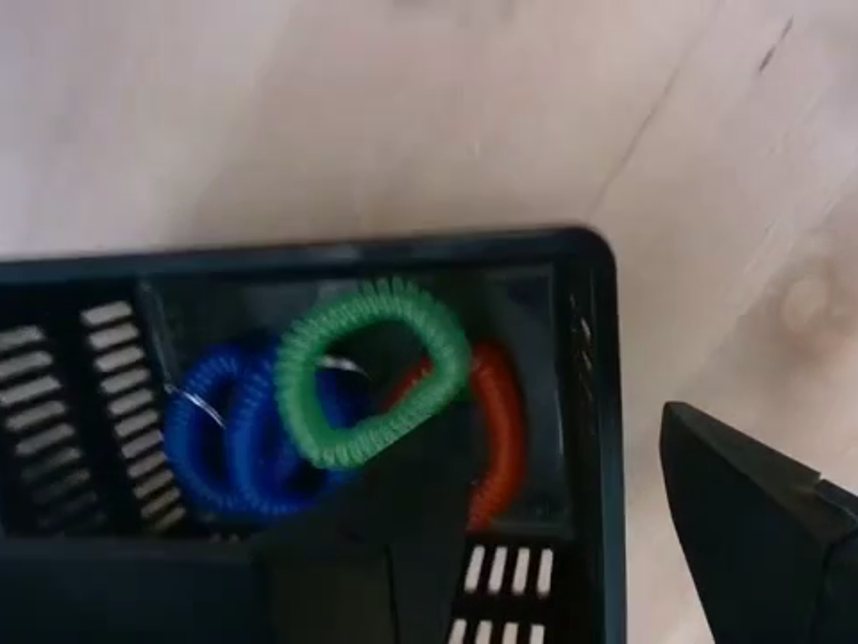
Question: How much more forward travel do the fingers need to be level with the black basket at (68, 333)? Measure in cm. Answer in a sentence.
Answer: In the gripper's forward direction, the gap from the tips to the black basket at (68, 333) measures 5.1 centimeters.

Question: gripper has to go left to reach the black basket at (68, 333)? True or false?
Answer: True

